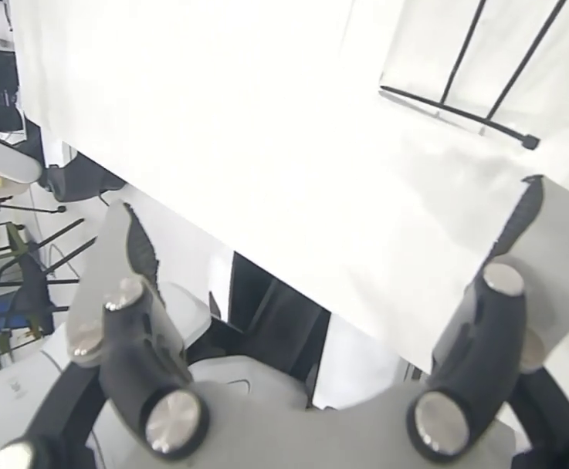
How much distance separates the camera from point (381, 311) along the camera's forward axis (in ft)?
0.766

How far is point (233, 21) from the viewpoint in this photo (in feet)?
0.842

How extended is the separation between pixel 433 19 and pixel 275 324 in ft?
2.734

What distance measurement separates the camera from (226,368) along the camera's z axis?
25.86 inches

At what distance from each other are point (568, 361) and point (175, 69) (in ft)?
1.188

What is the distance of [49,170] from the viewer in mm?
1855

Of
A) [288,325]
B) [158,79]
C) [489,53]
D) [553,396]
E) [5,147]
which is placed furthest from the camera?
[5,147]

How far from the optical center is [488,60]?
148 millimetres

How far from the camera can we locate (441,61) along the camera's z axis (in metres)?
0.162

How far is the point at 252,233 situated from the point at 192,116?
4.95 inches

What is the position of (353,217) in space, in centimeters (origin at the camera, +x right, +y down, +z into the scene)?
(4.9, -1.3, 22.7)

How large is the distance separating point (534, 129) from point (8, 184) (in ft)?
10.109

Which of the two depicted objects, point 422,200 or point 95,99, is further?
point 95,99

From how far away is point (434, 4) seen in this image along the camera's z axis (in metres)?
0.157

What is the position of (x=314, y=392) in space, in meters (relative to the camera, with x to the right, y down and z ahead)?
(0.081, 0.352, 0.852)

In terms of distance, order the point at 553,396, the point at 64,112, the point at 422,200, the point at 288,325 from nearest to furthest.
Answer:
the point at 553,396 → the point at 422,200 → the point at 64,112 → the point at 288,325

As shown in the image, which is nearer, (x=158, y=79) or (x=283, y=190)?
(x=283, y=190)

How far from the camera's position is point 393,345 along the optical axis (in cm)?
23.5

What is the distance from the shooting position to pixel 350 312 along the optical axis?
25.3cm

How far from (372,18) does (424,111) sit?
0.206 feet

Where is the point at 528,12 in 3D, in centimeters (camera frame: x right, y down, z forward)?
(10.9, -9.9, 13.2)

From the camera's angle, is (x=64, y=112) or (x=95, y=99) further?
(x=64, y=112)

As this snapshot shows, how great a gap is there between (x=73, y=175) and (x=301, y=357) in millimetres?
1557
